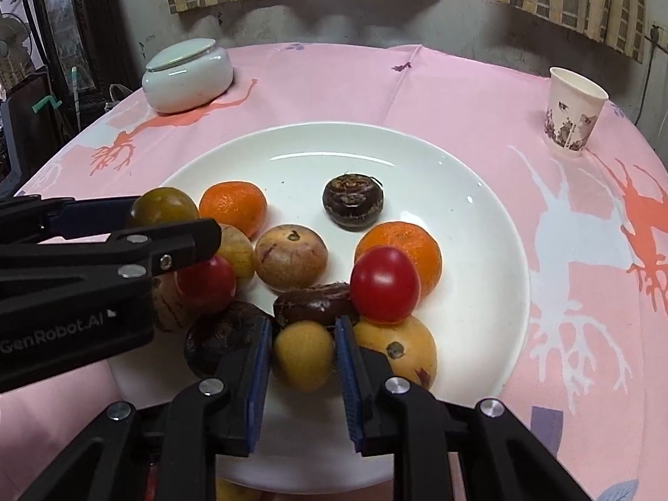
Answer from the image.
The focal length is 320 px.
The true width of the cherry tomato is 2.9 centimetres.
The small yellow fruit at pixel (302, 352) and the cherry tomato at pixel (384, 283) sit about 4.1 centimetres from each other.
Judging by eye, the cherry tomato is 11.9 centimetres from the camera.
